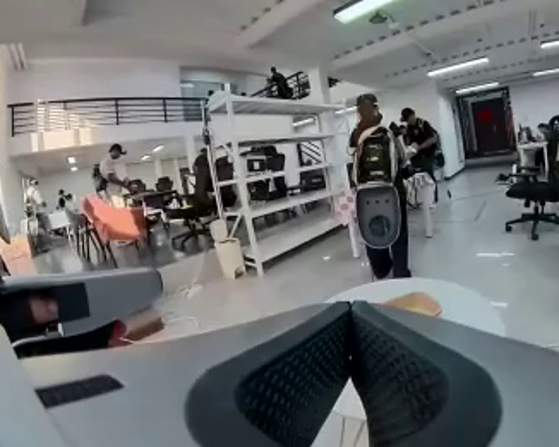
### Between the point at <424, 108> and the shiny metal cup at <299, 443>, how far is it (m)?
The camera can't see the shiny metal cup from here.

### How far do you reckon the point at <283, 16> is from the point at <156, 5> (m)?
~1.35m.

### Is the distance from the camera to the point at <551, 281> smaller than the distance from the camera to the table at <465, 307>?
No.

### please estimate depth for the point at <378, 252>
In m, please.
~1.95m.

